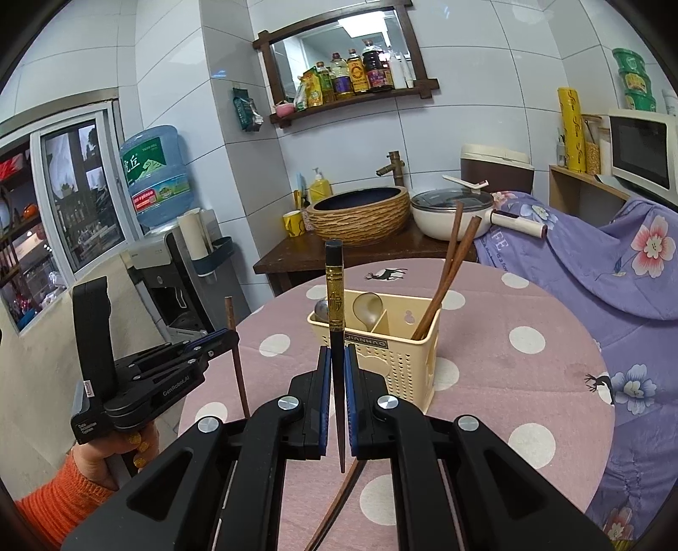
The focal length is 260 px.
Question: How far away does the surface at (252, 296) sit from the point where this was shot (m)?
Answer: Approximately 1.143 meters.

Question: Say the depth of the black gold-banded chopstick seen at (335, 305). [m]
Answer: Roughly 0.098 meters from the viewpoint.

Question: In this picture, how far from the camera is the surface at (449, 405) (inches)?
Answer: Close to 12.1 inches.

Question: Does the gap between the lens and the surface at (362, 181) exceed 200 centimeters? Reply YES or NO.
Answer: NO

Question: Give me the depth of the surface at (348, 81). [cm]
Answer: It's 82.8 centimeters away.

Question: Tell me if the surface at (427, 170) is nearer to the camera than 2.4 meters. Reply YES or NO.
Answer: YES

